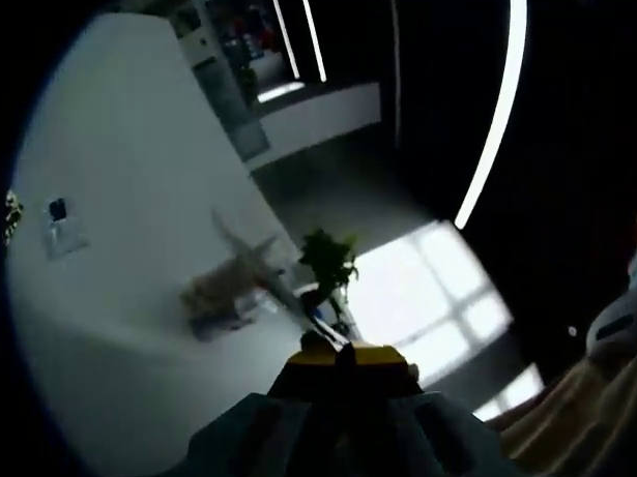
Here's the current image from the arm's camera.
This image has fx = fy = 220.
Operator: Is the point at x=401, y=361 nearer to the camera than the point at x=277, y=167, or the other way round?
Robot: Between the point at x=277, y=167 and the point at x=401, y=361, the one closer to the camera is the point at x=401, y=361.
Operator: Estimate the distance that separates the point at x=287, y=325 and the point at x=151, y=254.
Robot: The direct distance between the point at x=287, y=325 and the point at x=151, y=254 works out to 53.7 cm.
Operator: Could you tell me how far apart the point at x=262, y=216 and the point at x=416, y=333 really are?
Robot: The straight-line distance between the point at x=262, y=216 and the point at x=416, y=333 is 195.7 cm.
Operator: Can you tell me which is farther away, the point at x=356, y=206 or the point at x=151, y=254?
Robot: Checking the point at x=356, y=206 against the point at x=151, y=254, the farther from the camera turns out to be the point at x=356, y=206.
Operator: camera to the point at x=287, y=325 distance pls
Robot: The point at x=287, y=325 lies at roughly 69.1 cm from the camera.
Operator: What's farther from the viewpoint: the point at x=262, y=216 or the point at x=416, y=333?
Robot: Of the point at x=262, y=216 and the point at x=416, y=333, the more distant from the viewpoint is the point at x=416, y=333.
